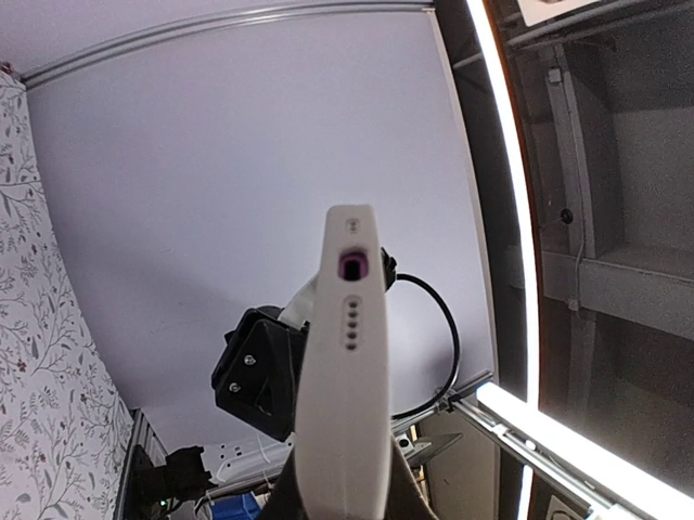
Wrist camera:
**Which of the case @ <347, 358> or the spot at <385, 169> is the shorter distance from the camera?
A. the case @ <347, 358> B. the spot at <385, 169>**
A. the case @ <347, 358>

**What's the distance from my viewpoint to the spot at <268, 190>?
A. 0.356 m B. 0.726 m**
B. 0.726 m

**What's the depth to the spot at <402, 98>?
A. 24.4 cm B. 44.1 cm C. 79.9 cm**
C. 79.9 cm

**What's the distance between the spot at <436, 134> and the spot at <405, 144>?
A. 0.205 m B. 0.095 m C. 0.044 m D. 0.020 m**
B. 0.095 m

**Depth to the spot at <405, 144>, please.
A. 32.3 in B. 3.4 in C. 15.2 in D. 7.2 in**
A. 32.3 in

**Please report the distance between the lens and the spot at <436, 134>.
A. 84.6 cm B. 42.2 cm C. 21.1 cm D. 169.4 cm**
A. 84.6 cm

